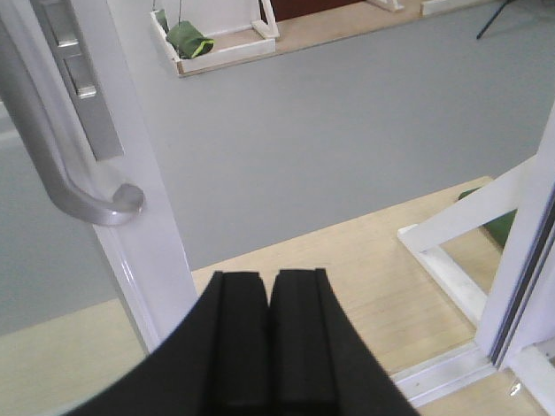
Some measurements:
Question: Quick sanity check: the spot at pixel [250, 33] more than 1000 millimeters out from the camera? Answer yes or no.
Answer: Yes.

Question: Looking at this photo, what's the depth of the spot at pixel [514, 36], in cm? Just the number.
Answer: 245.7

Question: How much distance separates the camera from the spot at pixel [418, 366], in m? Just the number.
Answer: 1.045

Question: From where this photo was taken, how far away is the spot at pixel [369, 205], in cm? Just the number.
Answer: 154.2

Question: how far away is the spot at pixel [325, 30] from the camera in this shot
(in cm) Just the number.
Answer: 284.7

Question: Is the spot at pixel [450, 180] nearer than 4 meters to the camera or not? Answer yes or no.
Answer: Yes.

